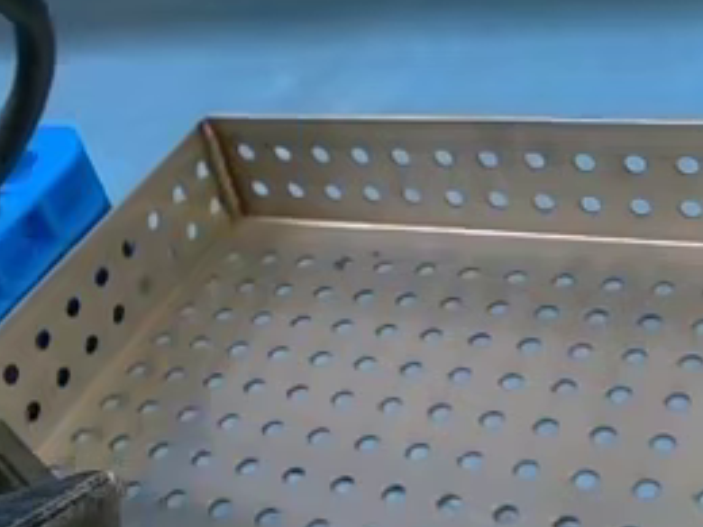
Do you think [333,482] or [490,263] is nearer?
[333,482]

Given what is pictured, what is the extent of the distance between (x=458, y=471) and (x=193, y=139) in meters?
0.16

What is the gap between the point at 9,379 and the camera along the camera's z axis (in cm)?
29.2

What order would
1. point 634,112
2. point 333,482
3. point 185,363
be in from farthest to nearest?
point 634,112 > point 185,363 > point 333,482

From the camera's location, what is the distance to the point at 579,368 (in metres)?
0.27

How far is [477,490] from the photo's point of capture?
24.7 centimetres

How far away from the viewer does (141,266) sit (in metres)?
0.33

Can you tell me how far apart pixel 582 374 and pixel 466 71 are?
0.18 meters

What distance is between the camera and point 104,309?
1.047 feet

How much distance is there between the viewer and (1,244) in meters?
0.30

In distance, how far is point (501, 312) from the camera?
0.988ft

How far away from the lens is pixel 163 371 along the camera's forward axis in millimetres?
314

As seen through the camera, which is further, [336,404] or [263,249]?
[263,249]

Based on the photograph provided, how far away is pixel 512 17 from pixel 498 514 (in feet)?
0.83

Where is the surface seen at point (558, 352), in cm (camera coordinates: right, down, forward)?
(5.4, 2.4, 28.0)

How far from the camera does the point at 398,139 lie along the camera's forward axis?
32.9 cm

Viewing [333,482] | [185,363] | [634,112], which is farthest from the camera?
[634,112]

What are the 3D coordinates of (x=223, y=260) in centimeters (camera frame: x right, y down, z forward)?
(-4.3, 0.0, 35.6)

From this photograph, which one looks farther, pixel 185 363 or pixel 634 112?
pixel 634 112

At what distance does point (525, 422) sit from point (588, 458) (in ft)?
0.07

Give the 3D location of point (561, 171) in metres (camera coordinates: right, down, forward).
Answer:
(0.060, -0.025, 0.310)

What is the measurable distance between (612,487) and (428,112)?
194 mm

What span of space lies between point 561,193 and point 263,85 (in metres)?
0.17
